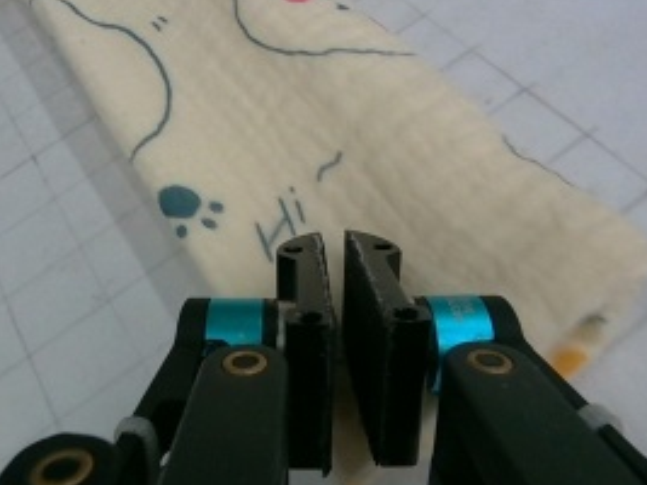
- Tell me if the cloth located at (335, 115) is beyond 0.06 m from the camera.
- yep
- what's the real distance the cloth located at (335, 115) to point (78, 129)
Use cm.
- approx. 8.5 cm
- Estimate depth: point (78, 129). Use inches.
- approx. 6.1 in
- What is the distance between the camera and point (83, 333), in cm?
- approx. 12.4 cm
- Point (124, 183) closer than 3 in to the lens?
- nope
